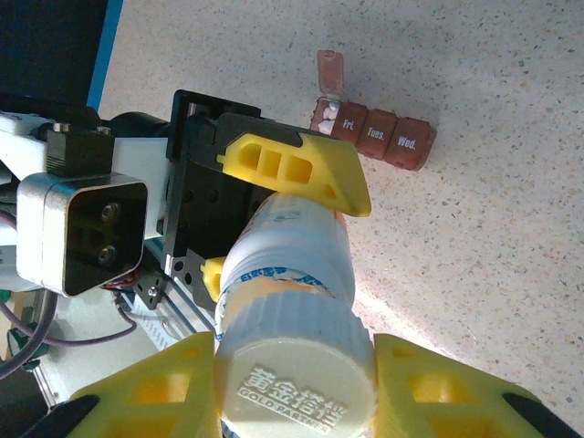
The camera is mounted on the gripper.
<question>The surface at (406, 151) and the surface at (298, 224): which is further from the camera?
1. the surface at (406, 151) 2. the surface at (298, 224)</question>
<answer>1. the surface at (406, 151)</answer>
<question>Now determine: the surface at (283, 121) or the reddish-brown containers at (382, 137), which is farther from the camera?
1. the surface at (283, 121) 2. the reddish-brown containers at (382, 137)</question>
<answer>1. the surface at (283, 121)</answer>
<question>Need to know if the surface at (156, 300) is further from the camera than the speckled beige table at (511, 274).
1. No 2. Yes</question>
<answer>2. Yes</answer>
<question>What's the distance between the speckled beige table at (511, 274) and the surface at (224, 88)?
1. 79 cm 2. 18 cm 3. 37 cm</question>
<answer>3. 37 cm</answer>
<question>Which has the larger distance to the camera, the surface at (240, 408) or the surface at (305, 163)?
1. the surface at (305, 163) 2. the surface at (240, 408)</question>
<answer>1. the surface at (305, 163)</answer>
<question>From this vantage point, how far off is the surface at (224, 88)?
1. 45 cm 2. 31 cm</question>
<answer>1. 45 cm</answer>
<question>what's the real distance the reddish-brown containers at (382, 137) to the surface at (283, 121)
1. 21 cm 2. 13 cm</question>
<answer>2. 13 cm</answer>
